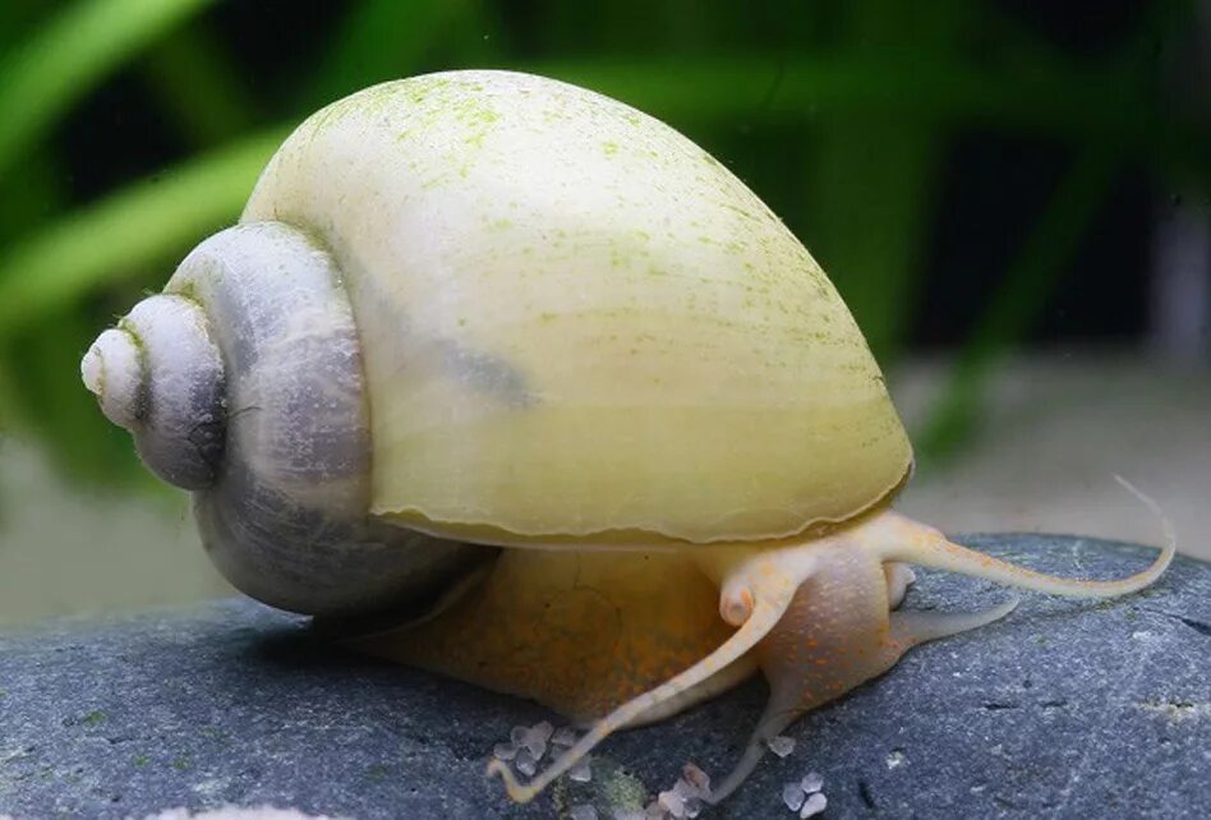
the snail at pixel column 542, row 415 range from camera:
8.2 cm
